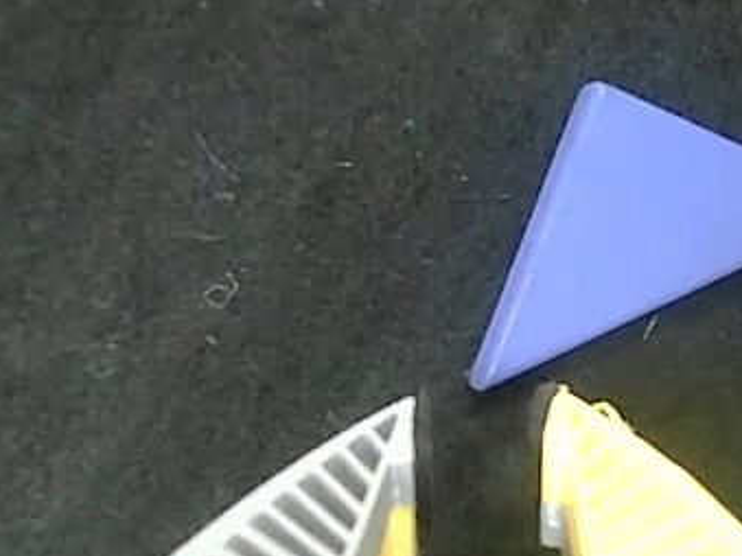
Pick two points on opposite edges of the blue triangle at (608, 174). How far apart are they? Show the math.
Physical size ≈ 3.3 cm
Edges: (575, 104), (669, 301)
Size in the image = √((669 - 575)² + (301 - 104)²) = 218 px
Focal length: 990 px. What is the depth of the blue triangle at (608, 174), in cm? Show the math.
Distance = focal length · physical size / size in the image = 990 · 3.3 / 218 = 15.0 cm
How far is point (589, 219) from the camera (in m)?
0.146
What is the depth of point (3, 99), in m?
0.139
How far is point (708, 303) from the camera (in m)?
0.157
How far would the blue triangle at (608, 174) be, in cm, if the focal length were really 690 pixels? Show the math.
Distance = focal length · physical size / size in the image = 690 · 3.3 / 218 = 10.4 cm
